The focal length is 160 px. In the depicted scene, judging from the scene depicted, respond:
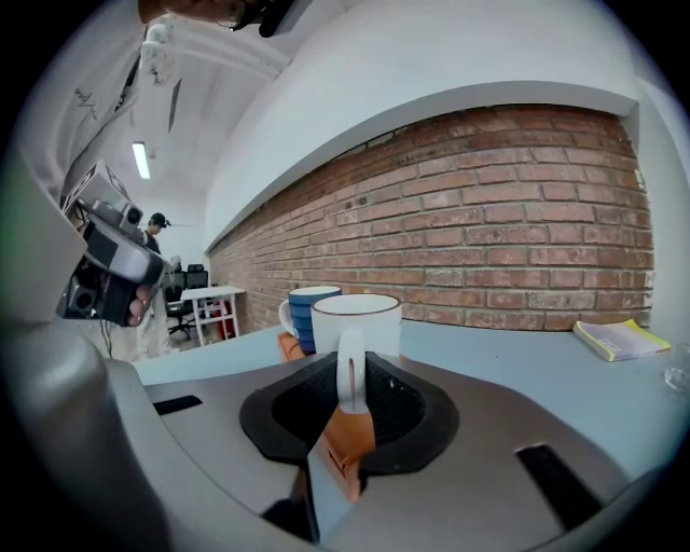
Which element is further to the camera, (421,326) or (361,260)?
(361,260)

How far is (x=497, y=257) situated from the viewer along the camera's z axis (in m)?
0.356

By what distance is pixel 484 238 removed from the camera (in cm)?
37.3

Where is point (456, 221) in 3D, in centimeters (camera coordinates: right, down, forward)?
(30.2, -15.6, 41.5)

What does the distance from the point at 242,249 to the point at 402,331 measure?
5.501ft

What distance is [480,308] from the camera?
39.0cm

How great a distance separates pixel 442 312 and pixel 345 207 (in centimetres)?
53.4

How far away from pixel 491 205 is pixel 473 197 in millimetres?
53

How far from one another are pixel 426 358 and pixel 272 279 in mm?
1060

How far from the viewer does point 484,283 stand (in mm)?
381

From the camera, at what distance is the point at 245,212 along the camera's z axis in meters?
1.139

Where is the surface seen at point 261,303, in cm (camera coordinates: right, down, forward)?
(-74.2, 23.1, 123.1)

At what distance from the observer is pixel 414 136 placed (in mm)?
448

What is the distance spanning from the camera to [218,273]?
2397 millimetres

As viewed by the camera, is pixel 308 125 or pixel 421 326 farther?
pixel 308 125

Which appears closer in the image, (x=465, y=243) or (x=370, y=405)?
(x=370, y=405)

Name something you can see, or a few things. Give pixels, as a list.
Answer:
- yellow-edged book [620, 337]

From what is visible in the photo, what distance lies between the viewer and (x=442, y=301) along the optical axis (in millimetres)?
457
